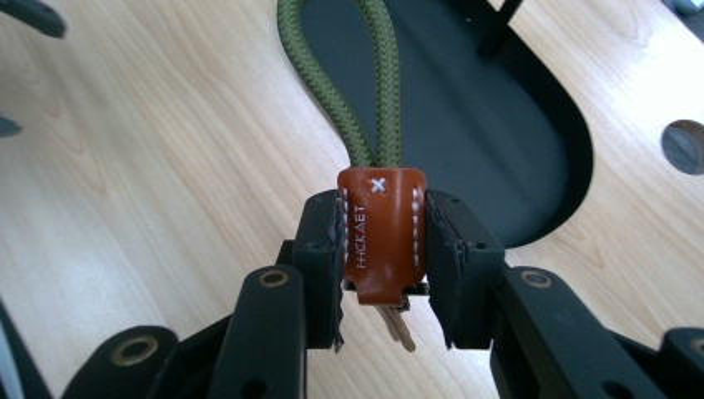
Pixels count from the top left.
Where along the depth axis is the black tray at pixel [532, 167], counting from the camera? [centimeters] About 29.3 centimeters from the camera.
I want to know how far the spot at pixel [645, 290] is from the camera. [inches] The spot at pixel [645, 290] sits about 11.0 inches away.
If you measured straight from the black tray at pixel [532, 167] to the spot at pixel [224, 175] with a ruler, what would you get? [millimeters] Roughly 248 millimeters.
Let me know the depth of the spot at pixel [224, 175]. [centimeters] It's about 28.8 centimeters away.
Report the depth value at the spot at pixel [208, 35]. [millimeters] Around 312 millimeters.
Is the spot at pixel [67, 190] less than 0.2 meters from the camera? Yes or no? no
